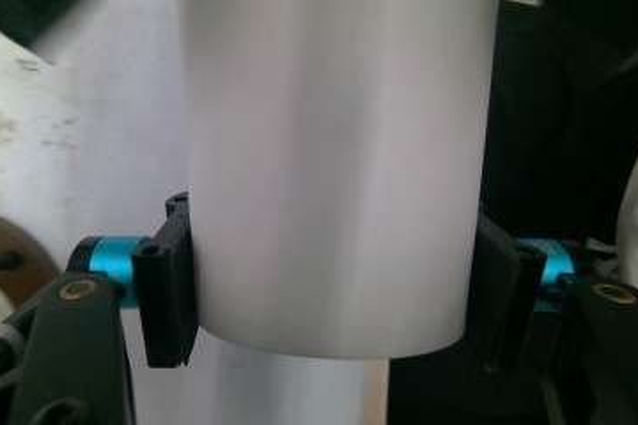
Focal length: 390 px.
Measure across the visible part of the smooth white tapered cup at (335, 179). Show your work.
Actual size ~ 5.6 cm
Edges: (188, 179), (479, 179)
Size in pixels = 479 - 188 = 291 px
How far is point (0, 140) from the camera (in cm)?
16.9
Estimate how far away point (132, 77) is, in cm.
17.6
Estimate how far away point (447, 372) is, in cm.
30.5
